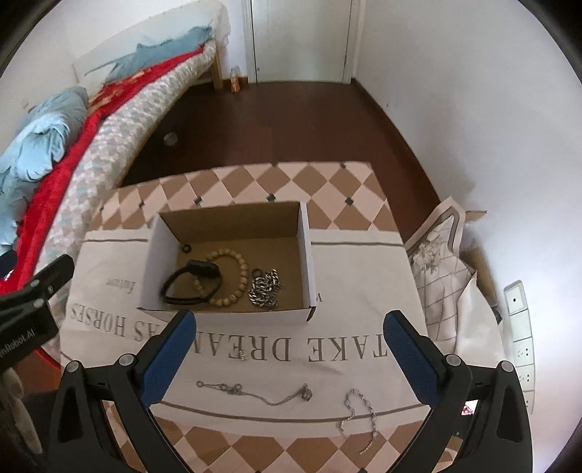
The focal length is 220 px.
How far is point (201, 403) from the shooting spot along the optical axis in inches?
7.81

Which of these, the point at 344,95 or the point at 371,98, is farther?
the point at 344,95

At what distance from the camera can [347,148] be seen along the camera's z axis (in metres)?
1.116

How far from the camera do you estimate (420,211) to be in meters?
0.918

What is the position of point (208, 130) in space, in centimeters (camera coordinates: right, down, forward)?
(-51.5, -74.4, 122.2)

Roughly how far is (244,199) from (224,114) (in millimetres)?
1342

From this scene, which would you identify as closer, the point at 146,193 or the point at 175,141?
the point at 146,193

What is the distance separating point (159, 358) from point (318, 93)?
1950 mm

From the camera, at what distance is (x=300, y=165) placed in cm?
37.7

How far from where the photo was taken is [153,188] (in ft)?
1.167

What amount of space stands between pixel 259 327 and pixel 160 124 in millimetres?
1752

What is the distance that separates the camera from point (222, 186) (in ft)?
1.155

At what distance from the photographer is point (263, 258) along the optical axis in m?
0.289

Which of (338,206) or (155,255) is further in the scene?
(338,206)

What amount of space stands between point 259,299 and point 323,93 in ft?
6.047

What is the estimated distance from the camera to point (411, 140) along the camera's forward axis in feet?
3.268

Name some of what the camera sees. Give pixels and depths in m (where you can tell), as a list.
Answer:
- white printed cloth (349, 290): 0.269 m
- wall socket strip (520, 327)
- wooden bead bracelet (235, 277)
- open cardboard box (305, 254): 0.222 m
- small charm (240, 354): 0.230 m
- paper bag (439, 265): 0.549 m

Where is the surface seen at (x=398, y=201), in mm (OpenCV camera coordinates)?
(507, -213, 942)
